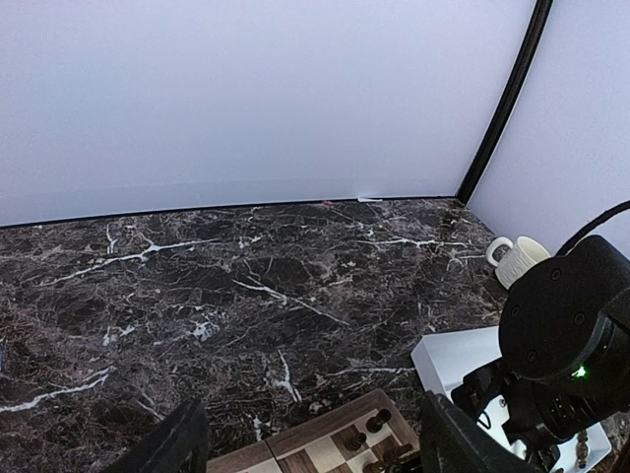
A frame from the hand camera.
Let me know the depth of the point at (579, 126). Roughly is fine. The depth is 0.57 m.
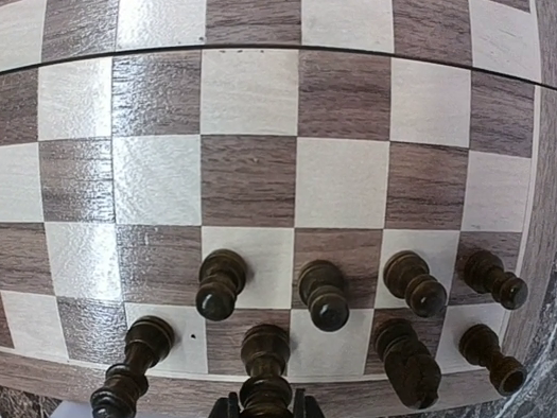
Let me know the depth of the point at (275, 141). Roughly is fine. The depth is 0.11 m.
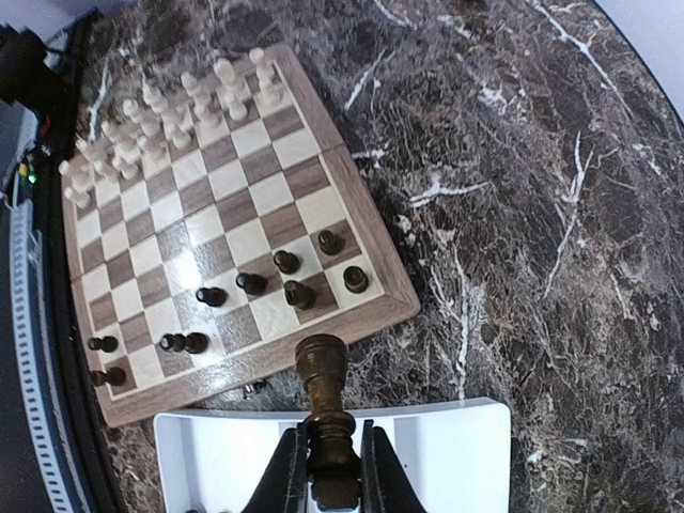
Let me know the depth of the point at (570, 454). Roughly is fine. The depth is 0.23 m.
